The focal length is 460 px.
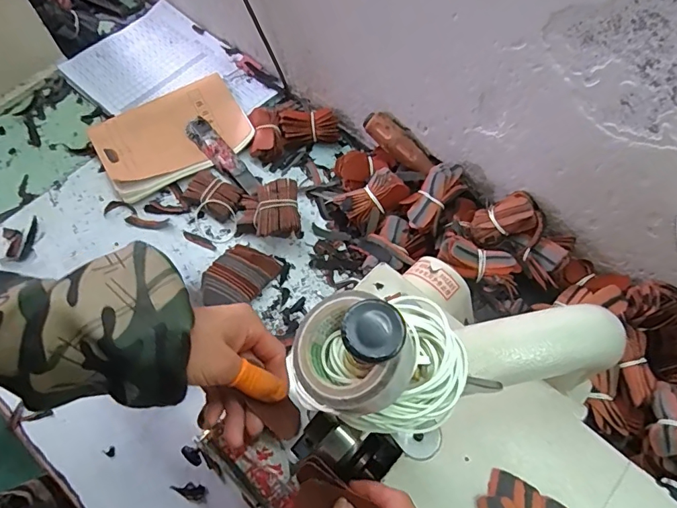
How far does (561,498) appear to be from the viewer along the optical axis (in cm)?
33.7

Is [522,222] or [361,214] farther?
[361,214]

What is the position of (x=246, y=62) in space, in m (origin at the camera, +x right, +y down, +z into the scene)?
(-0.141, -0.292, 0.698)

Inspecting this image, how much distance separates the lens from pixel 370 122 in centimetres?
56.3

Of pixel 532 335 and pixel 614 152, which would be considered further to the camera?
pixel 614 152

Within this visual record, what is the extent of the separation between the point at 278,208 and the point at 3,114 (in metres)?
0.467

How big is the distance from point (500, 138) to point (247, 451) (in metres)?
0.383

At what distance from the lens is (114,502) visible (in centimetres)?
46.3

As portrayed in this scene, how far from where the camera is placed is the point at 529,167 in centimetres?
47.7

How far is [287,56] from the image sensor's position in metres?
0.629

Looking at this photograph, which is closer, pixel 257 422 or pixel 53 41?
pixel 257 422

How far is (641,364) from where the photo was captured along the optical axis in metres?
0.443

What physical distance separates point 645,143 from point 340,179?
0.357m

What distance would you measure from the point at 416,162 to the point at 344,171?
0.307ft

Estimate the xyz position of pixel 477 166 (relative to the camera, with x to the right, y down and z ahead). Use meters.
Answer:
(0.161, -0.102, 0.531)

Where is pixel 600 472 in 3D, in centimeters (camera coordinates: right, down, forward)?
(19.9, 16.6, 34.7)

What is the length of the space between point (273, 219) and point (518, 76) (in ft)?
0.986

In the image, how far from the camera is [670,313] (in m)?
0.439

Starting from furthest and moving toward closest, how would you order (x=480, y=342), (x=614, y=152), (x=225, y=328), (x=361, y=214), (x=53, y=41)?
(x=53, y=41)
(x=361, y=214)
(x=614, y=152)
(x=225, y=328)
(x=480, y=342)

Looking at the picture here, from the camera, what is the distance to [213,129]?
637 mm

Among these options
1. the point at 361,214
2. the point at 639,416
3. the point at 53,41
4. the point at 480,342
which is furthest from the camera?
the point at 53,41

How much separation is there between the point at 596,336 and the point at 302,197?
41.6 centimetres

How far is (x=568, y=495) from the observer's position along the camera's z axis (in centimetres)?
33.9
